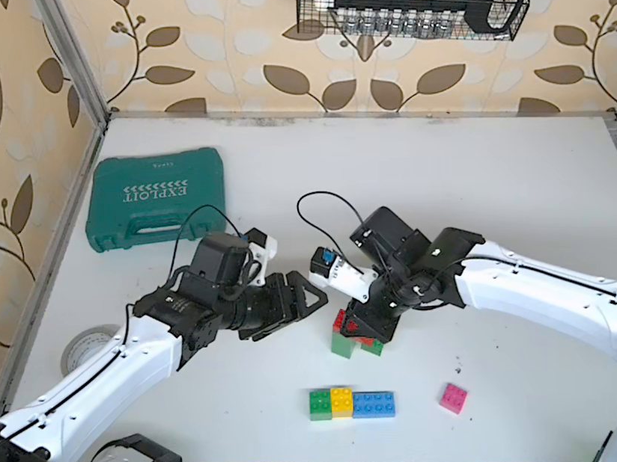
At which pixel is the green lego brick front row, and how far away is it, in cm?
(319, 400), 81.6 cm
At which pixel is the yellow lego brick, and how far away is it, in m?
(342, 397), 0.816 m
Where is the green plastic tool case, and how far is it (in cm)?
(147, 199), 102.8 cm
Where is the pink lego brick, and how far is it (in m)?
(453, 398), 0.830 m
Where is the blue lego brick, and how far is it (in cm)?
(366, 405), 82.7 cm
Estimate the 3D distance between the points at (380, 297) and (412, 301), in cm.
4.6
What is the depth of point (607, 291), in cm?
49.9
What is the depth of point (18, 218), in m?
0.965
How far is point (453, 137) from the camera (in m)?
1.224
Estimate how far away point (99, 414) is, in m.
0.487
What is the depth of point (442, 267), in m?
0.604
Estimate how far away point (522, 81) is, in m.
1.190
